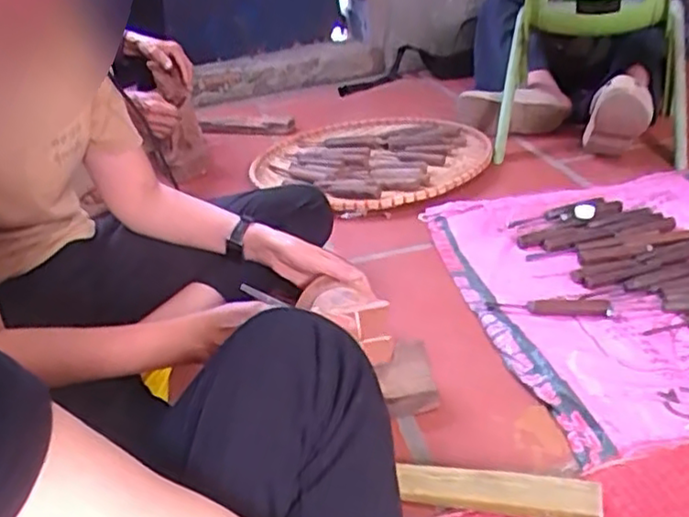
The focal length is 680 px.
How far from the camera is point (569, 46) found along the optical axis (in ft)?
4.57

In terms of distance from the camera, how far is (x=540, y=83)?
1.39m

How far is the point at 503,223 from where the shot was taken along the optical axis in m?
1.09

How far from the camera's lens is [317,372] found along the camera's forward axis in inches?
16.06

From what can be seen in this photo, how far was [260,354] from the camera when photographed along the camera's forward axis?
0.42 meters

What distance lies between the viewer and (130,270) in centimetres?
93.2

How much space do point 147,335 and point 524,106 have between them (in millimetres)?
1025

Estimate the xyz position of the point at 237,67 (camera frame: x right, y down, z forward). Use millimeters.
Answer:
(-288, -516, 1837)

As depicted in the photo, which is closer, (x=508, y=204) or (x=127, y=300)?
(x=127, y=300)

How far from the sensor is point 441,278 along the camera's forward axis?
1.00m

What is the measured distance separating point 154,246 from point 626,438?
642 mm

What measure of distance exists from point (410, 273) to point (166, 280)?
1.171 feet

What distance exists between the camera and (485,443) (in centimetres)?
72.4

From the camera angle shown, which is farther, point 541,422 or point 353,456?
point 541,422

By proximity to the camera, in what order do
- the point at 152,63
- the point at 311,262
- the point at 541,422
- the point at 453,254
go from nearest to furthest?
the point at 541,422
the point at 311,262
the point at 453,254
the point at 152,63

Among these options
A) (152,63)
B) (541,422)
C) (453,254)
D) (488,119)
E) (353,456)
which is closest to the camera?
(353,456)

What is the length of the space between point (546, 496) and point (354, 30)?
146.2 centimetres

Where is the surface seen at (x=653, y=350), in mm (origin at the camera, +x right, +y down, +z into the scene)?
(366, 109, 793)

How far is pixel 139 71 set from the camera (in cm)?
134.3

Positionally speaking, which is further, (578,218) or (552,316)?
(578,218)

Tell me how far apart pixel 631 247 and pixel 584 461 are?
16.56 inches

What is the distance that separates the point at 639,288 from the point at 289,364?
0.65m

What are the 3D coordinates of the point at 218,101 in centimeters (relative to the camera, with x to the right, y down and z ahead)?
(-33.0, -41.1, 178.0)
